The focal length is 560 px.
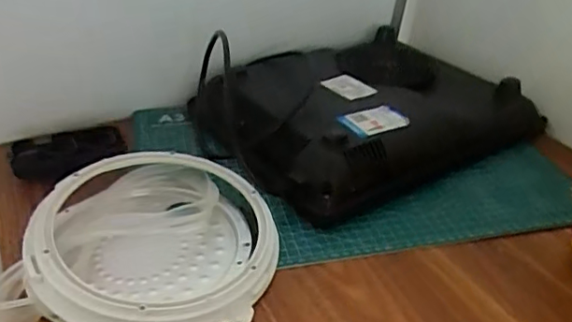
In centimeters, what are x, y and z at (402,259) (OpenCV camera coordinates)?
(9.7, 8.2, 46.9)

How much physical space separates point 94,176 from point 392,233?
0.928 feet

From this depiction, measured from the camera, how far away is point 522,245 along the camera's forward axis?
19.95 inches

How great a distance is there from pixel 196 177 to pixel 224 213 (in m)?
0.06

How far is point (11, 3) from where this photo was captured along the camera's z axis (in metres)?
0.45

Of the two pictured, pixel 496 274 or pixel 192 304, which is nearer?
pixel 192 304

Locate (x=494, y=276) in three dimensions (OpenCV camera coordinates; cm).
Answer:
(17.3, 9.6, 46.7)

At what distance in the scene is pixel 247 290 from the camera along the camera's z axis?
1.403 feet

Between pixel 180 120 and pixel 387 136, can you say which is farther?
pixel 180 120

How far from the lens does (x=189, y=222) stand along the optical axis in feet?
1.57

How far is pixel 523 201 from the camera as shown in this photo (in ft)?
1.86

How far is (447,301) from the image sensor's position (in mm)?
431

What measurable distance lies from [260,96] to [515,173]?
1.037 ft

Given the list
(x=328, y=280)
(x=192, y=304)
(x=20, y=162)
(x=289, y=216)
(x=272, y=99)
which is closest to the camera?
(x=192, y=304)

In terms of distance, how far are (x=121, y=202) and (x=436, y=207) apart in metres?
0.31

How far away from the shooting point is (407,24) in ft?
2.70

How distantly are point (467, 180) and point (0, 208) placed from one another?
0.47 metres

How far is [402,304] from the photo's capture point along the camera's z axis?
43.0cm

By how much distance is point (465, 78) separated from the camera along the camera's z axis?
25.85 inches

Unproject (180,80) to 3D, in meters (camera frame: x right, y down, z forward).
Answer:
(-0.121, -0.092, 0.646)

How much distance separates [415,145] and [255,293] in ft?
0.77

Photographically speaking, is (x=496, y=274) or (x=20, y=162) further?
(x=20, y=162)

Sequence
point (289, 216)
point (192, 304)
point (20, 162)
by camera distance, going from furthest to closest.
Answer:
point (20, 162)
point (289, 216)
point (192, 304)
